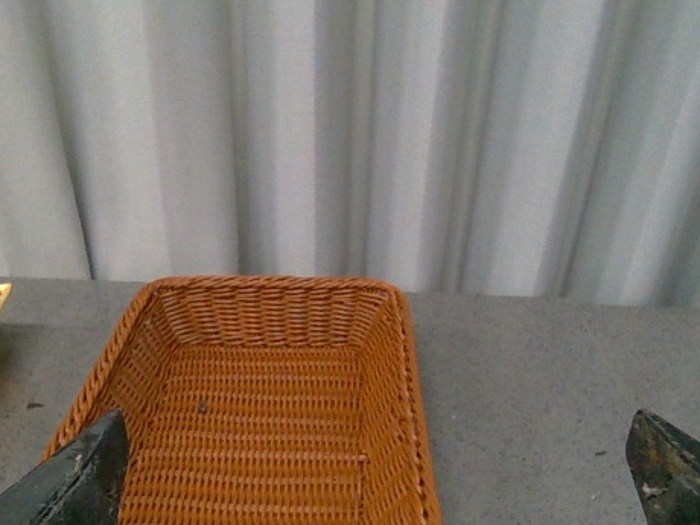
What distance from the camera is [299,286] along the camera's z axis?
56.3 centimetres

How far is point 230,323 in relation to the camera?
1.863 ft

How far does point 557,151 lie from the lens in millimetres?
615

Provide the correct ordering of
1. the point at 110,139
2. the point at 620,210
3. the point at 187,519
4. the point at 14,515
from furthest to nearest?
the point at 620,210, the point at 110,139, the point at 187,519, the point at 14,515

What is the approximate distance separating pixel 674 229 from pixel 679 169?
7.0 centimetres

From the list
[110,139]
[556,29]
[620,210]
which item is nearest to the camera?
[556,29]

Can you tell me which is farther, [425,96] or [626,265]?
[626,265]

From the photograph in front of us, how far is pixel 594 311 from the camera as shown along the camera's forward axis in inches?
26.82

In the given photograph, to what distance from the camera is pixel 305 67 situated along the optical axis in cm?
57.8

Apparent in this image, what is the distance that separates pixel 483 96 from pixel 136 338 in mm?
413

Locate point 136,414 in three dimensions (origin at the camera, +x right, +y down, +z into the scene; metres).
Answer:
(-0.168, 0.119, 0.460)

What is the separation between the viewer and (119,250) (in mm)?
689

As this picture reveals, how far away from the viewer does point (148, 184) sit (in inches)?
24.97

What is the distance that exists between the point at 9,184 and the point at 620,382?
0.641 m

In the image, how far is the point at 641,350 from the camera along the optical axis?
2.012 feet

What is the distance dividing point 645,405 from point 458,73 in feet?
1.143

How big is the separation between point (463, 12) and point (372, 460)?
40.5 centimetres

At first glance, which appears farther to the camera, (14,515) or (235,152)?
(235,152)

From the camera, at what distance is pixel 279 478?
42.5 cm

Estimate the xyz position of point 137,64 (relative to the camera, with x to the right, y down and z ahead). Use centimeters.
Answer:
(-20.1, -18.6, 56.7)

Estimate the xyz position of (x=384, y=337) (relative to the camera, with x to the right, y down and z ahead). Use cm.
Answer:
(2.9, 6.5, 52.5)

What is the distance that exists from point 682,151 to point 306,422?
0.447m

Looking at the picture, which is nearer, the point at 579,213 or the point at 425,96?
the point at 425,96
